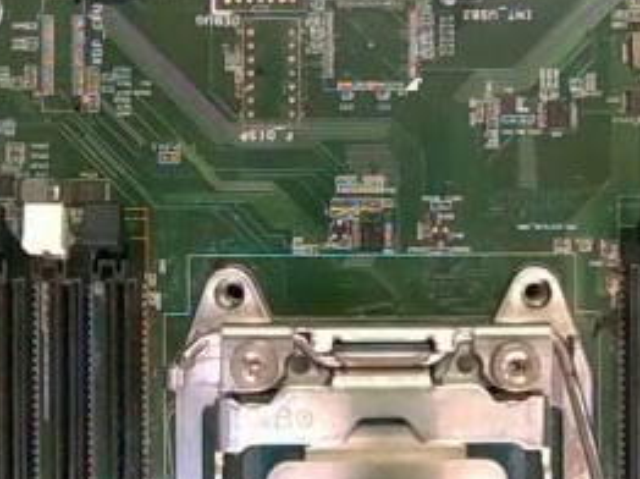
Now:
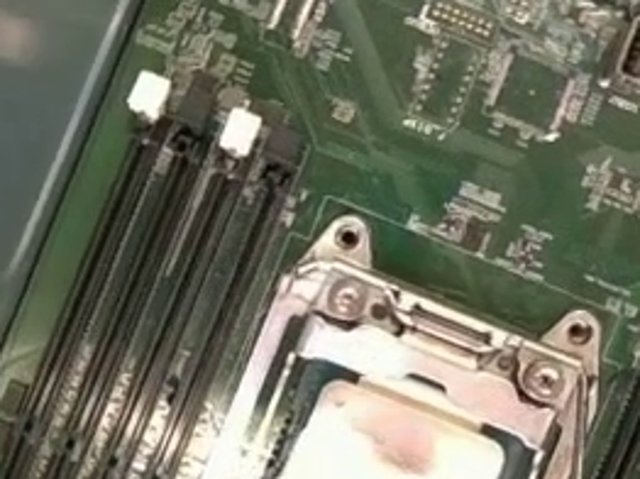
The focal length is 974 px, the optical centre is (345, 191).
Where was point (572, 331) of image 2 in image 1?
[527, 294]
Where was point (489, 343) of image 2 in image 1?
[436, 349]
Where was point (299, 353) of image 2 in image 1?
[225, 449]
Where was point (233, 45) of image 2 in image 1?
[14, 130]
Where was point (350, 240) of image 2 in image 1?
[235, 295]
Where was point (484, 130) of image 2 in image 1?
[336, 109]
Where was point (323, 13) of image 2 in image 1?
[101, 52]
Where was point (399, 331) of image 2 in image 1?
[328, 377]
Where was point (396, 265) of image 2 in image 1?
[298, 302]
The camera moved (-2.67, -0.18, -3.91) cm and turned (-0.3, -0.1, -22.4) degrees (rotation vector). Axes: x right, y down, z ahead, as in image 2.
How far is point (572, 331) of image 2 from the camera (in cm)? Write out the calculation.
Same point in image 1: (527, 294)
Lens distortion: small
Corrected for the turn = (527, 294) rotated by (0.3, 0.1, 22.4) degrees = (477, 351)
Shift in x = 477 − 572 = -95 px
Pixels from centre = 477 − 345 = 132 px
Depth = (focal length × move right − pixels from centre × move ahead) / shift = (974 × (-2.67) − 132 × (-3.91)) / (-95) = (-2600.58 − (-516.12)) / (-95) = -2084.46 / (-95) = 21.9 cm
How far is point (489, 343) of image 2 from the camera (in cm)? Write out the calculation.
Same point in image 1: (436, 349)
Lens distortion: small
Corrected for the turn = (436, 349) rotated by (0.3, 0.1, 22.4) degrees = (372, 367)
Shift in x = 372 − 489 = -117 px
Pixels from centre = 372 − 345 = 27 px
Depth = (focal length × move right − pixels from centre × move ahead) / shift = (974 × (-2.67) − 27 × (-3.91)) / (-117) = (-2600.58 − (-105.57)) / (-117) = -2495.01 / (-117) = 21.3 cm
